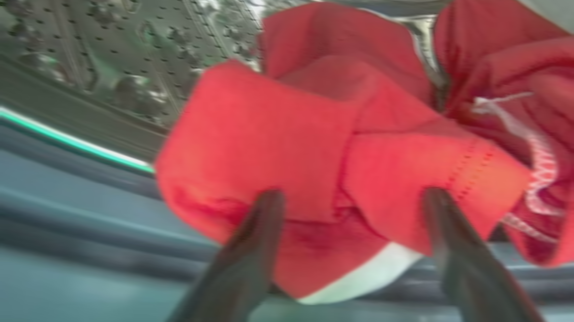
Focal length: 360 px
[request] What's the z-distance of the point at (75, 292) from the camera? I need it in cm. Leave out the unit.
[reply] 11.6
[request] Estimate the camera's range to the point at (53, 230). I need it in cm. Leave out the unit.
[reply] 12.1
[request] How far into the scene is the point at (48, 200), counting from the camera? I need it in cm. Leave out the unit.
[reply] 12.4
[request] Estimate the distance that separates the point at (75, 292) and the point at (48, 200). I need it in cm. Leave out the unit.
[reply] 3.0
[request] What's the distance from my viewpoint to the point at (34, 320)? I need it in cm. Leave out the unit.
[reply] 10.8
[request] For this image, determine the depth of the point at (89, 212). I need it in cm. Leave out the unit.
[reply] 12.9
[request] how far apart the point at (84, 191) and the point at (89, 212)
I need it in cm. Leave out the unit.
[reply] 0.7
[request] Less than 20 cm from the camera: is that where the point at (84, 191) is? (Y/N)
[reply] Y
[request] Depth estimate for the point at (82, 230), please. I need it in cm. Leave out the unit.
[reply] 12.6
